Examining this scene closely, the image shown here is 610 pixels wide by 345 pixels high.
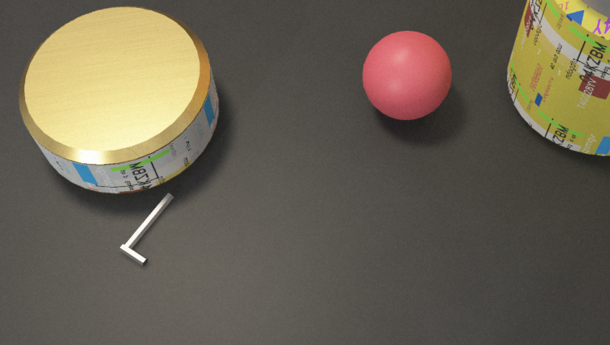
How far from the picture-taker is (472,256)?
0.33m

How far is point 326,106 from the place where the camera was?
0.37 m

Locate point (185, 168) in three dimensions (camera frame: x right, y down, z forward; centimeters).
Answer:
(-5.4, -0.2, 35.5)

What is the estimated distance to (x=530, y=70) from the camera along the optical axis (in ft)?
1.10

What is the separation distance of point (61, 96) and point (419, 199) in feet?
0.53

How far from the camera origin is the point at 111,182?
0.34 meters

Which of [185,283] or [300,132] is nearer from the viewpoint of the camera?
[185,283]

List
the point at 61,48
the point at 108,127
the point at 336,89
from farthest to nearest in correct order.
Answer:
the point at 336,89
the point at 61,48
the point at 108,127

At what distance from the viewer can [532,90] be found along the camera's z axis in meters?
0.34

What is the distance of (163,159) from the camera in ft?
1.11

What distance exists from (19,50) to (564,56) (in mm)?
262

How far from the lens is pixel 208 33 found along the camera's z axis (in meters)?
0.40

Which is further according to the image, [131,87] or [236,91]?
[236,91]

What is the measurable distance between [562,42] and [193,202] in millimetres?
169

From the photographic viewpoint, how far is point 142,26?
358 mm

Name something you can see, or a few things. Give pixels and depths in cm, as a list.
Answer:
- can (120,99): 33.9 cm
- ball (406,75): 33.7 cm

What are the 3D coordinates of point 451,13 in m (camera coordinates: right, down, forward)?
(0.074, -0.080, 0.398)

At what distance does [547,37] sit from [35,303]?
0.24 metres
